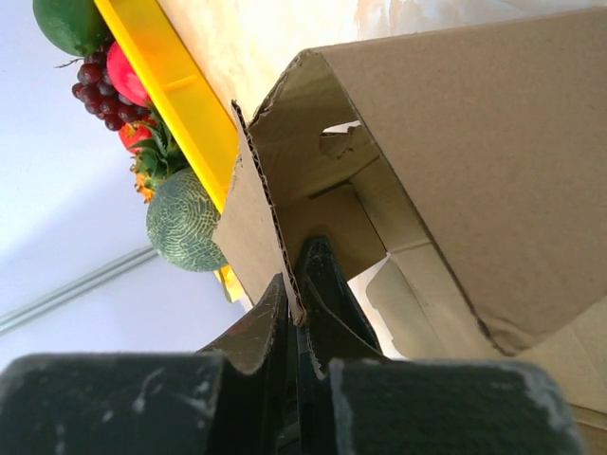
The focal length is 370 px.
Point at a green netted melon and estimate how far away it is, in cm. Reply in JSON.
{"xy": [182, 220], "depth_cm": 37.6}
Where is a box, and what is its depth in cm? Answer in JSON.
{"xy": [467, 174], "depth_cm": 7.3}
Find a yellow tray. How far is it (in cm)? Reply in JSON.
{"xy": [184, 99], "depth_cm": 37.2}
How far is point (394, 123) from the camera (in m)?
0.07
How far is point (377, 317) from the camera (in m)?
0.31
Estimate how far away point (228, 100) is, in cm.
37.2
